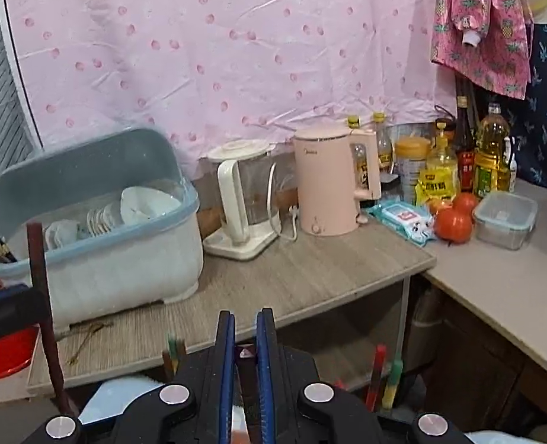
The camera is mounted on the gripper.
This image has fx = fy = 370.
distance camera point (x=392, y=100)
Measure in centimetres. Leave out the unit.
101.8

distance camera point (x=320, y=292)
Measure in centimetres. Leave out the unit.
65.2

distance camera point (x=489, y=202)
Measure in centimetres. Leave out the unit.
77.9

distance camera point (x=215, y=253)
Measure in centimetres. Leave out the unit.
81.2

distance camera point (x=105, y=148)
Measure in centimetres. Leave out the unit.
66.0

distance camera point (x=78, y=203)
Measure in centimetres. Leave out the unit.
75.6

